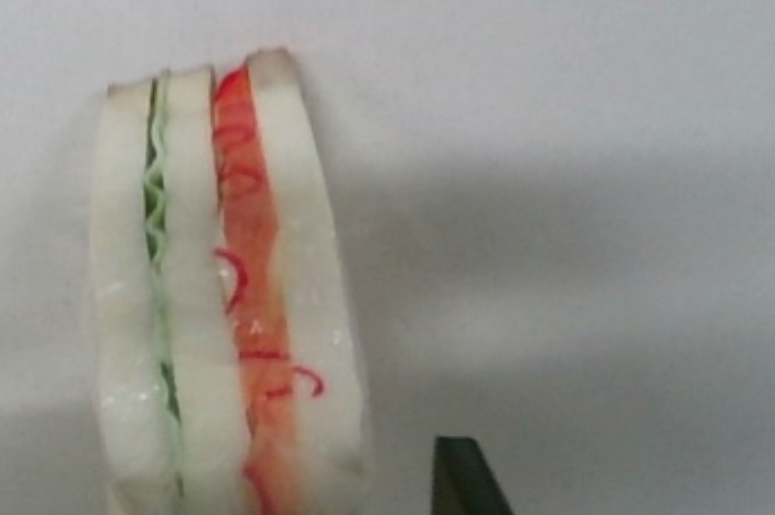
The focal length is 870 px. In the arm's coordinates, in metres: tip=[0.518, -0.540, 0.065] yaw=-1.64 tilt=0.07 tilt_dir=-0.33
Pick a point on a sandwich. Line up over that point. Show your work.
Sandwich: at (225, 303)
Where the gripper would land: (210, 457)
Error right in the picture ≈ 0.004 m
Error up in the picture ≈ 0.032 m
Picture right, in the arm's axes = (cos(yaw), sin(yaw)) = (cos(-1.64), sin(-1.64)) = (-0.069, -0.998)
Picture up, in the arm's axes = (-sin(yaw), cos(yaw)) = (0.998, -0.069)
Move = error right · picture right + error up · picture up = 0.004 · (-0.069, -0.998) + 0.032 · (0.998, -0.069) = (0.032, -0.006) m
New position = tip + move = (0.518, -0.540) + (0.032, -0.006) = (0.550, -0.546) m
Length of the move = √(0.032² + (-0.006)²) = 0.033 m
Lined up before the move (within 0.02 m)? 0.033 ≥ 0.02, so no
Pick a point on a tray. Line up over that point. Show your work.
Tray: at (628, 77)
Where the gripper would land: (210, 457)
Error right in the picture ≈ 0.103 m
Error up in the picture ≈ 0.071 m
Picture right, in the arm's axes = (cos(yaw), sin(yaw)) = (cos(-1.64), sin(-1.64)) = (-0.069, -0.998)
Picture up, in the arm's axes = (-sin(yaw), cos(yaw)) = (0.998, -0.069)
Move = error right · picture right + error up · picture up = 0.103 · (-0.069, -0.998) + 0.071 · (0.998, -0.069) = (0.064, -0.108) m
New position = tip + move = (0.518, -0.540) + (0.064, -0.108) = (0.582, -0.648) m
Length of the move = √(0.064² + (-0.108)²) = 0.126 m
Lined up before the move (within 0.02 m)? 0.126 ≥ 0.02, so no
